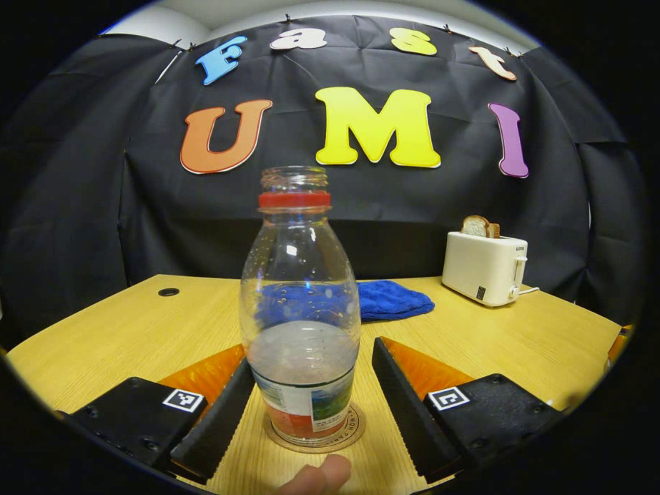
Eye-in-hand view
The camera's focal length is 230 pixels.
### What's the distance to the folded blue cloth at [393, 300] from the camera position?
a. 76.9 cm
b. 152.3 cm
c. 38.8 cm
c.

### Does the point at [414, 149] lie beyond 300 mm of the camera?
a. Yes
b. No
a.

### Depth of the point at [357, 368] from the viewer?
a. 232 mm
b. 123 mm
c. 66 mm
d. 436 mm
a.

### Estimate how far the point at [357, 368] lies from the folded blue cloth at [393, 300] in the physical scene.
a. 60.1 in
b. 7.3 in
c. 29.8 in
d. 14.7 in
b.

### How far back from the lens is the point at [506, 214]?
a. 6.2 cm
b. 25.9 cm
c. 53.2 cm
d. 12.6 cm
c.

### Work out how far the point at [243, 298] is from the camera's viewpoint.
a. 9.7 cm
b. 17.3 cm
a.

